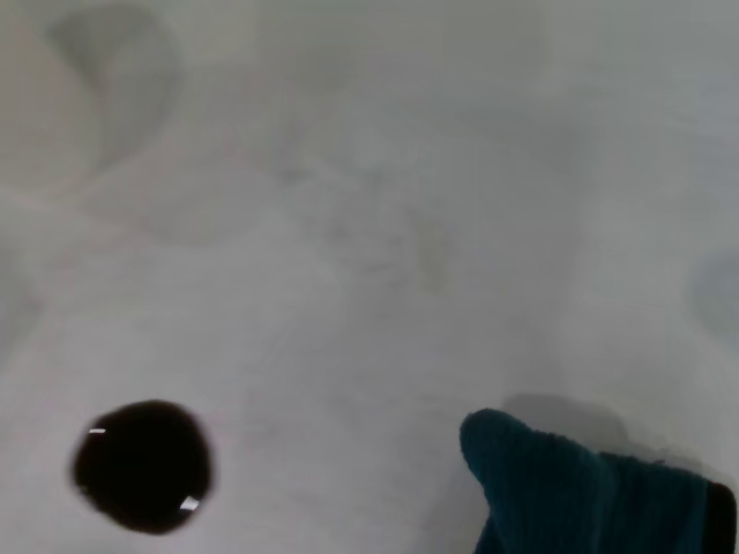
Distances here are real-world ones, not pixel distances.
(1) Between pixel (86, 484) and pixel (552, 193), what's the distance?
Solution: Approx. 18.7 cm.
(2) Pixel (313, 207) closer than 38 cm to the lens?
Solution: Yep.
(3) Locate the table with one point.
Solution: (404, 231)
